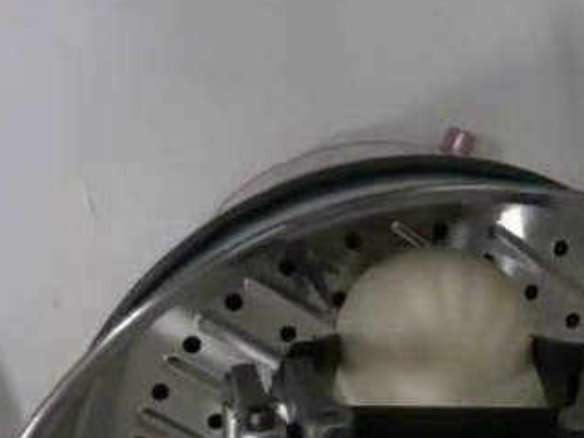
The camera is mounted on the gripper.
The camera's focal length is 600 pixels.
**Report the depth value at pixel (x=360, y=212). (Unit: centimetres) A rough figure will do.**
17 centimetres

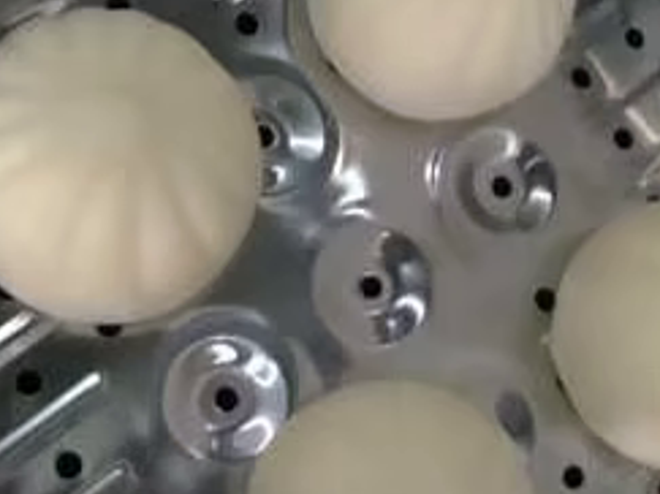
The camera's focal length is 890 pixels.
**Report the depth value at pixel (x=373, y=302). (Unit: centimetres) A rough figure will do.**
25 centimetres

